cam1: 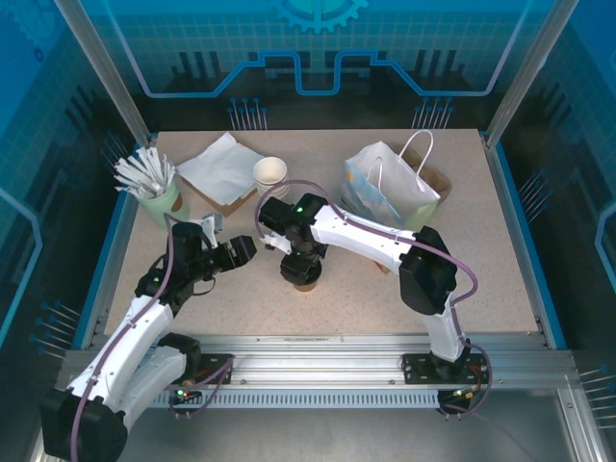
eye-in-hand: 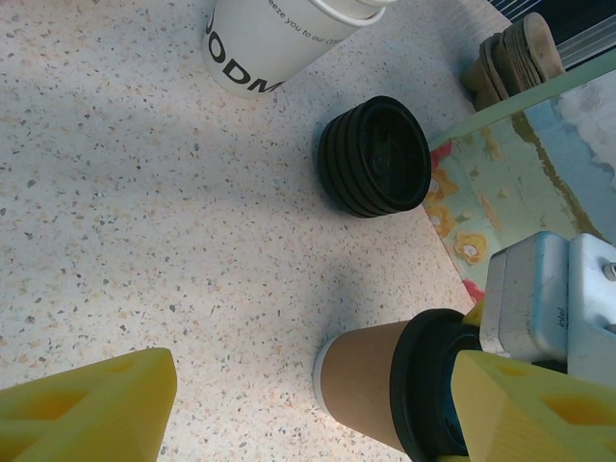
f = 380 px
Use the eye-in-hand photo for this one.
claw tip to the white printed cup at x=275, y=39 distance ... 19 centimetres.
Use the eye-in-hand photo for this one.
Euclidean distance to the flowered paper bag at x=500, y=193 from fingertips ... 30 centimetres.
